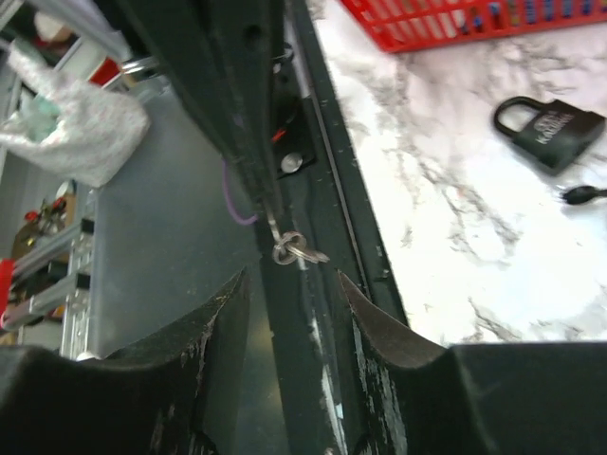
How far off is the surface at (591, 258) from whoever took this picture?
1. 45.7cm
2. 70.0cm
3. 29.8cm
3

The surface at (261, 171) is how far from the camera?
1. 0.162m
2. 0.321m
1

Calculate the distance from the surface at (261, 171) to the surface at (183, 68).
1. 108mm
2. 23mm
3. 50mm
3

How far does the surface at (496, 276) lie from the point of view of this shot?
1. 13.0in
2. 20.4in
1

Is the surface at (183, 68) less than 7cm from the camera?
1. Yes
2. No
2

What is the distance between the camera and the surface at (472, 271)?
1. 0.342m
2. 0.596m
1

